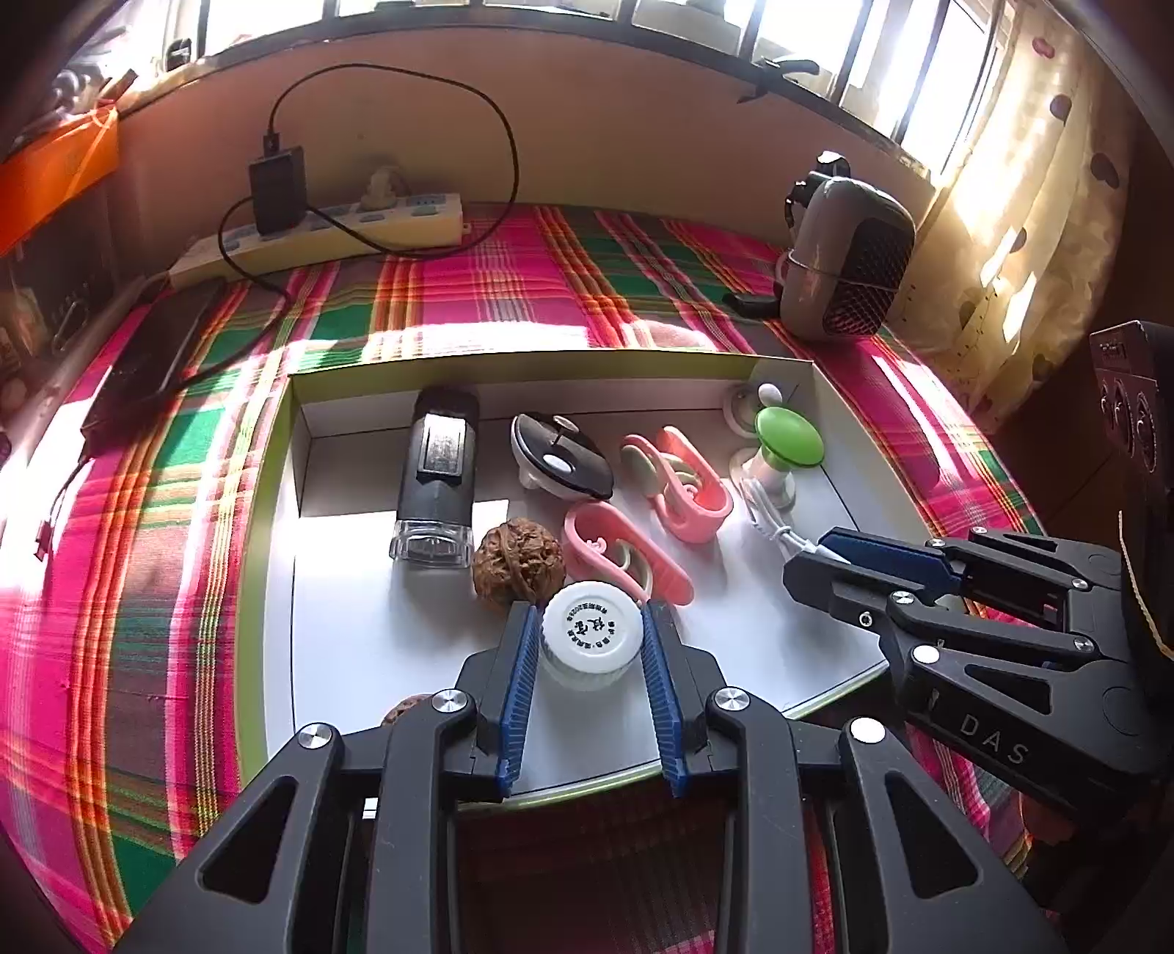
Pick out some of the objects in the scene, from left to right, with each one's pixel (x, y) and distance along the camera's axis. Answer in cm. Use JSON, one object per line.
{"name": "black power adapter", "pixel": [278, 181], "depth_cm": 21.6}
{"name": "shallow white box", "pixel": [351, 632], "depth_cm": 12.4}
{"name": "white power strip", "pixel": [428, 221], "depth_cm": 27.5}
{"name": "black oval gadget", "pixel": [554, 445], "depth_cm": 15.8}
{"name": "pink plastic clip", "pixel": [591, 528], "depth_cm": 14.7}
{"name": "pink plastic clip", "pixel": [695, 516], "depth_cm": 15.7}
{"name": "gray portable speaker", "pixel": [843, 272], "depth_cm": 24.2}

